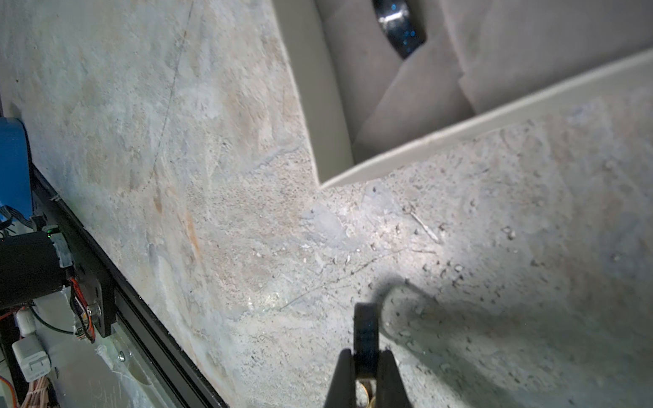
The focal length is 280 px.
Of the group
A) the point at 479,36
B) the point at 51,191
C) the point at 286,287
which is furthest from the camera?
the point at 51,191

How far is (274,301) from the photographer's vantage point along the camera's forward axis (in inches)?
5.87

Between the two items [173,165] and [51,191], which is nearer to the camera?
[173,165]

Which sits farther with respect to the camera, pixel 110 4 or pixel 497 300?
pixel 110 4

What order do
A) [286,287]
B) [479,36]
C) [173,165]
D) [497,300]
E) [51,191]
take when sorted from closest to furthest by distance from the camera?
[479,36] → [497,300] → [286,287] → [173,165] → [51,191]

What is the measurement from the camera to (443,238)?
0.288 ft

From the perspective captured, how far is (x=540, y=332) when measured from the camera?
0.074 meters

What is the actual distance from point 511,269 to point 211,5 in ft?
0.533

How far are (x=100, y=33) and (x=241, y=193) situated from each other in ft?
0.559

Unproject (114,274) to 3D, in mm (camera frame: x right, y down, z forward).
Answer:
(-192, 61, 290)

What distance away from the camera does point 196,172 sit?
0.571 feet

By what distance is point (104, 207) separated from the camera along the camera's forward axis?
279mm

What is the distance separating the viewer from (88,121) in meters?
0.267

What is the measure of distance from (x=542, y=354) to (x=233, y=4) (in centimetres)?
17.0

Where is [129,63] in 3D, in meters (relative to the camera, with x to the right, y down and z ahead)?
(-0.125, -0.085, 0.202)

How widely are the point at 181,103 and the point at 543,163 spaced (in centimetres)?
17.7

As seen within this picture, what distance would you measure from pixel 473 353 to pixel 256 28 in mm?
143

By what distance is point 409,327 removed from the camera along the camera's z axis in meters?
0.101

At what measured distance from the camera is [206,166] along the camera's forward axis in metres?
0.167

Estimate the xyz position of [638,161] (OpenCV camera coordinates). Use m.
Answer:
(0.071, -0.009, 0.056)

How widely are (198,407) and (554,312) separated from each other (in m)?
0.249

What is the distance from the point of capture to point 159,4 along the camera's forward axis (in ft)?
0.553
